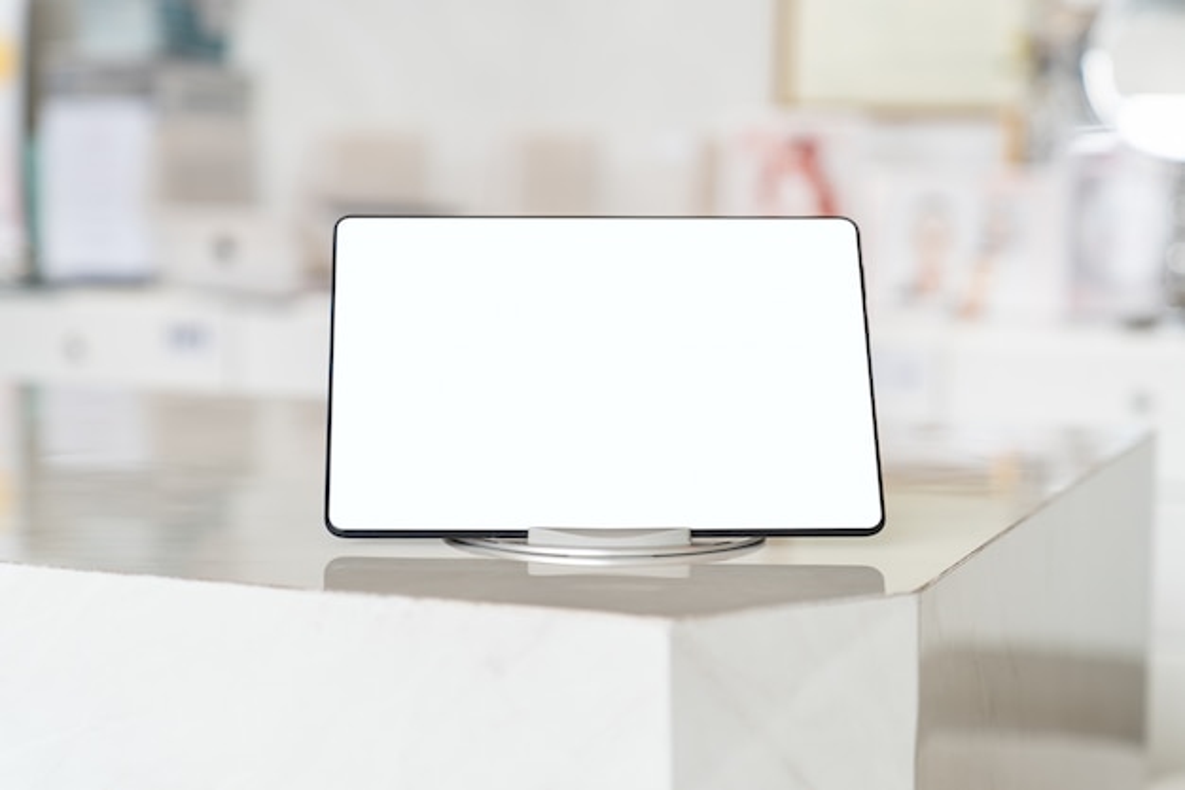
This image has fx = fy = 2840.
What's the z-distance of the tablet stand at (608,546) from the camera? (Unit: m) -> The camera is 1.267m from the tablet stand at (608,546).
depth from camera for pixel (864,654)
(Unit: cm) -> I'd say 118.3cm.
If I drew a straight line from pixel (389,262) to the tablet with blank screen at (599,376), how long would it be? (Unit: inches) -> The distance is about 4.6in.
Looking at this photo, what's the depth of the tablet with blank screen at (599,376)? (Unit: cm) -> Its depth is about 129.0cm.
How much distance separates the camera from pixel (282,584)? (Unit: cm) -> Approximately 120.1cm.
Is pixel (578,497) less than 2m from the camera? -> yes
